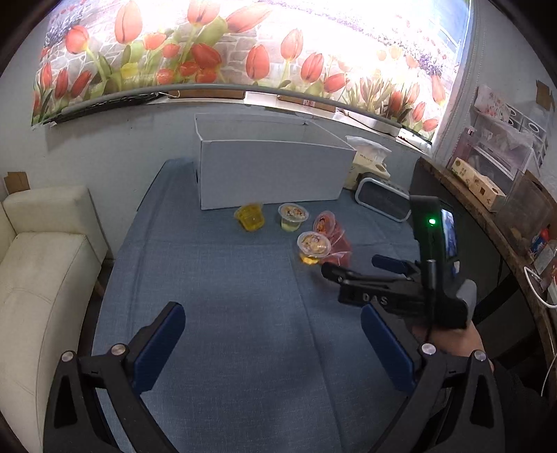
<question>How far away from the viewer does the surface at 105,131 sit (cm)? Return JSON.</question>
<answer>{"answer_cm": 43.1}</answer>
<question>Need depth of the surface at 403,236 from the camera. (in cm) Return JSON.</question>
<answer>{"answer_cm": 40.5}</answer>
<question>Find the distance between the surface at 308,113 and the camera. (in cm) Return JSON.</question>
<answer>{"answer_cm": 53.7}</answer>
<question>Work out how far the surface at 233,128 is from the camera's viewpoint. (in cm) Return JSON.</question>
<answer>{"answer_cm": 44.0}</answer>
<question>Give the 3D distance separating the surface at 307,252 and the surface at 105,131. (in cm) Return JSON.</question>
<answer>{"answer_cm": 67.2}</answer>
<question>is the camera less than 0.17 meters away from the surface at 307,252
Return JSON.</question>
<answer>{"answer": false}</answer>
